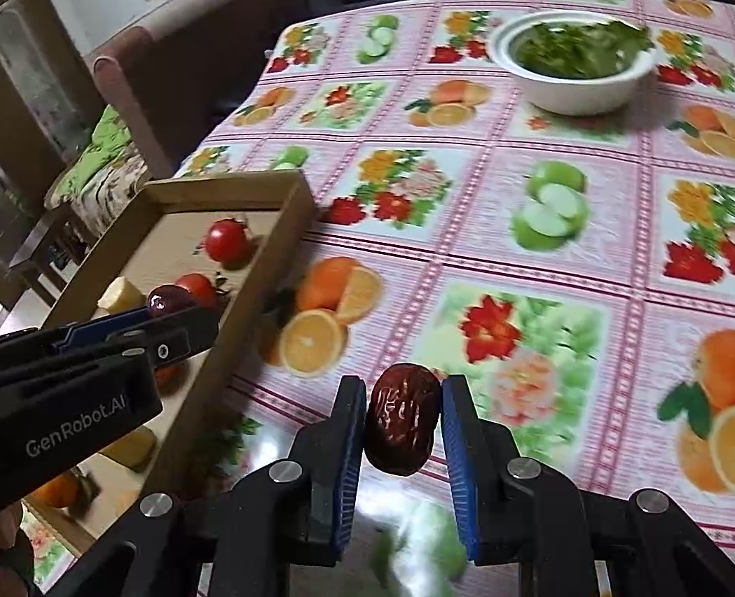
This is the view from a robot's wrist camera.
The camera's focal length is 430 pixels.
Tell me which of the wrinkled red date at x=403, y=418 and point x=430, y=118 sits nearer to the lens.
The wrinkled red date at x=403, y=418
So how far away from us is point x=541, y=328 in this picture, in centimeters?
21.3 centimeters
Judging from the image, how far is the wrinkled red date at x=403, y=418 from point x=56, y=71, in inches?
140.0 inches
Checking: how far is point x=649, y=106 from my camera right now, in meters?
0.289 meters
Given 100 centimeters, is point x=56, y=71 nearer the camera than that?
Nope
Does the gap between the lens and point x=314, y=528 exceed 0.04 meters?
Yep
